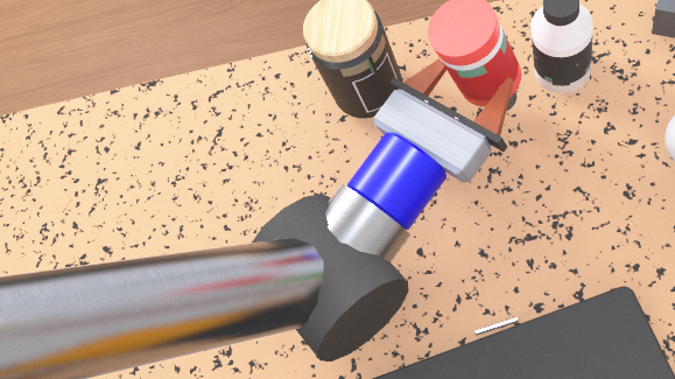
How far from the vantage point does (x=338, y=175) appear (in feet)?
2.582

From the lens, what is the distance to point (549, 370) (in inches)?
25.86

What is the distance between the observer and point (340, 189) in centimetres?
67.6

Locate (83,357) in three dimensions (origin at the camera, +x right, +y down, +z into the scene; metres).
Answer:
(-0.156, 0.103, 0.505)

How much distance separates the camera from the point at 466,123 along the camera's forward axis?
670mm

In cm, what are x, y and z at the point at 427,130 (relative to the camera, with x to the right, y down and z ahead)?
(7.6, -5.0, 67.9)

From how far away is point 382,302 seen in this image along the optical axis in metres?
0.659

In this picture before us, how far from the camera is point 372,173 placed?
2.179 ft

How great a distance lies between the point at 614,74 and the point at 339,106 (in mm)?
266

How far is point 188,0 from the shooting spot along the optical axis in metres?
1.846

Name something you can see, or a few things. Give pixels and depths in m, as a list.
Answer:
- jar (351, 53): 0.695 m
- bottle (562, 42): 0.684 m

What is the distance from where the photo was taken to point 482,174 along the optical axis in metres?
0.748
